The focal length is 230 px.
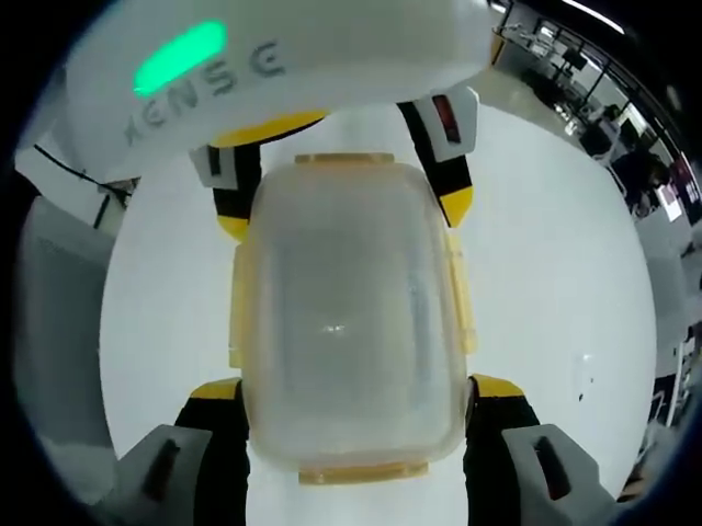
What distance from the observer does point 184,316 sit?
0.534ft

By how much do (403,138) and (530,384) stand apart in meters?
0.30

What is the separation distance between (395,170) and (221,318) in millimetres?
172

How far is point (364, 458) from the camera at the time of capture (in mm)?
85

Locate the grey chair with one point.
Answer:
(48, 329)

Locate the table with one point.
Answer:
[559,296]

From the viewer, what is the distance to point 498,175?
0.778 feet

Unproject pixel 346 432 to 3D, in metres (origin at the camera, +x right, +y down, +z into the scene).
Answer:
(-0.004, 0.077, 0.090)

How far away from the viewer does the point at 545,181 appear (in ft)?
0.82

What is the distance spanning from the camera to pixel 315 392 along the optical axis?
0.10m

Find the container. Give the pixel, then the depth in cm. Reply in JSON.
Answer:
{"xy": [344, 307], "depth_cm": 11.3}

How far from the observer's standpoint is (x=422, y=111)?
0.07 metres

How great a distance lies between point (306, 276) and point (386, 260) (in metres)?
0.04

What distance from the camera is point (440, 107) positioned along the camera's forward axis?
0.07 m

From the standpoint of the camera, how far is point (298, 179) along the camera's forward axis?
129 millimetres

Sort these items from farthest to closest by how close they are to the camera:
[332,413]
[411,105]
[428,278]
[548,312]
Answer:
[548,312]
[428,278]
[332,413]
[411,105]

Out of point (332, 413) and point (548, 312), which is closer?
point (332, 413)

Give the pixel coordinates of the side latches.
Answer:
(461, 296)

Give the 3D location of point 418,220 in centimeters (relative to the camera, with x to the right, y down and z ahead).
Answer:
(3.6, -2.8, 12.6)

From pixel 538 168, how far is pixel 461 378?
14.19 inches

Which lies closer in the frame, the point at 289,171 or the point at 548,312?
the point at 289,171
